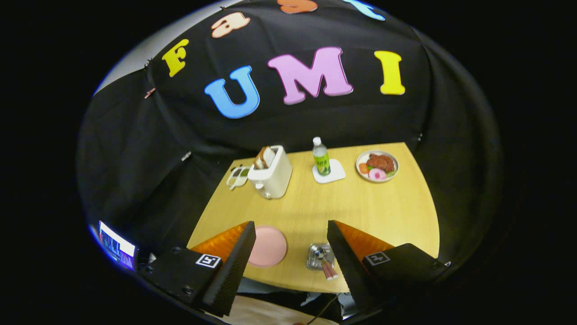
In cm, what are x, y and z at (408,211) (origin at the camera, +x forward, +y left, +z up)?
(39.6, -42.9, -18.0)

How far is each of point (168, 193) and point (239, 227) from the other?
1.118m

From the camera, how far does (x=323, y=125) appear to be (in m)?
0.744

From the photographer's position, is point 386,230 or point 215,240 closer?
point 215,240

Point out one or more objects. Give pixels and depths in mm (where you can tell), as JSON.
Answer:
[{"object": "worktop", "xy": [360, 203], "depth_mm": 506}, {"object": "bare pink plate", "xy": [268, 246], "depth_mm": 473}, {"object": "wire cutlery holder", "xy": [321, 257]}]

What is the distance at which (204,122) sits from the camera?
0.822 m

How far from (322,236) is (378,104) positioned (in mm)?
733

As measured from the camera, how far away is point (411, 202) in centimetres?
41.5

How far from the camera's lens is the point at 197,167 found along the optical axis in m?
1.054

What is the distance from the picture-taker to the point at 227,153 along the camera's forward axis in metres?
1.050

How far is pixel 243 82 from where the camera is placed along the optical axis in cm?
59.4

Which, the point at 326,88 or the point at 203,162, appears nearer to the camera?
the point at 326,88

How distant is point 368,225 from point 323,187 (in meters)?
0.275

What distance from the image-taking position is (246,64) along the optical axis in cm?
51.0

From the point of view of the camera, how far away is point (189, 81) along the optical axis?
1.863ft

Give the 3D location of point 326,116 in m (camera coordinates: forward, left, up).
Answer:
(0.701, -0.174, 0.307)

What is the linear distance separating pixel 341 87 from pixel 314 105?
0.569 feet

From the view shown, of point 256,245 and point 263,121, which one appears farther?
point 263,121
